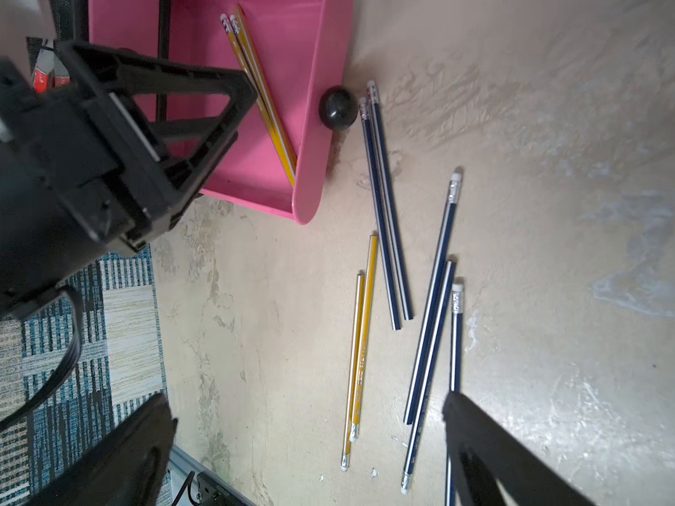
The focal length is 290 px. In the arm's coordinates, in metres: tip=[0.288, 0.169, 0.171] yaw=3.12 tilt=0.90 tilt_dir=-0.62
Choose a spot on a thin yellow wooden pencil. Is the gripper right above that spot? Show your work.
Thin yellow wooden pencil: pixel (360, 276)
Where the gripper would land: (468, 325)
Gap right in the picture ≈ -0.090 m
Gap up in the picture ≈ 0.027 m
Picture right, in the arm's axes = (cos(yaw), sin(yaw)) = (cos(3.12), sin(3.12)) = (-1.000, 0.022)
Picture up, in the arm's axes = (-sin(yaw), cos(yaw)) = (-0.022, -1.000)
Move = gap right × picture right + gap up × picture up = -0.090 × (-1.000, 0.022) + 0.027 × (-0.022, -1.000) = (0.089, -0.029) m
Target = tip + move = (0.288, 0.169) + (0.089, -0.029) = (0.377, 0.140) m
Length of the move = √(0.089² + (-0.029)²) = 0.094 m
Lined up (within 0.02 m)? 0.094 ≥ 0.02, so no
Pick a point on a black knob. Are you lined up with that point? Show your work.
Black knob: pixel (338, 111)
Where the gripper would land: (468, 325)
Gap right in the picture ≈ -0.073 m
Gap up in the picture ≈ 0.149 m
Picture right, in the arm's axes = (cos(yaw), sin(yaw)) = (cos(3.12), sin(3.12)) = (-1.000, 0.022)
Picture up, in the arm's axes = (-sin(yaw), cos(yaw)) = (-0.022, -1.000)
Move = gap right × picture right + gap up × picture up = -0.073 × (-1.000, 0.022) + 0.149 × (-0.022, -1.000) = (0.070, -0.151) m
Target = tip + move = (0.288, 0.169) + (0.070, -0.151) = (0.358, 0.018) m
Length of the move = √(0.070² + (-0.151)²) = 0.166 m
Lined up (within 0.02 m)? 0.166 ≥ 0.02, so no
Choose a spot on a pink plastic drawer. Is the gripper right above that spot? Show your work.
Pink plastic drawer: pixel (301, 30)
Where the gripper would land: (468, 325)
Gap right in the picture ≈ -0.125 m
Gap up in the picture ≈ 0.237 m
Picture right, in the arm's axes = (cos(yaw), sin(yaw)) = (cos(3.12), sin(3.12)) = (-1.000, 0.022)
Picture up, in the arm's axes = (-sin(yaw), cos(yaw)) = (-0.022, -1.000)
Move = gap right × picture right + gap up × picture up = -0.125 × (-1.000, 0.022) + 0.237 × (-0.022, -1.000) = (0.120, -0.240) m
Target = tip + move = (0.288, 0.169) + (0.120, -0.240) = (0.408, -0.071) m
Length of the move = √(0.120² + (-0.240)²) = 0.268 m
Lined up (within 0.02 m)? 0.268 ≥ 0.02, so no
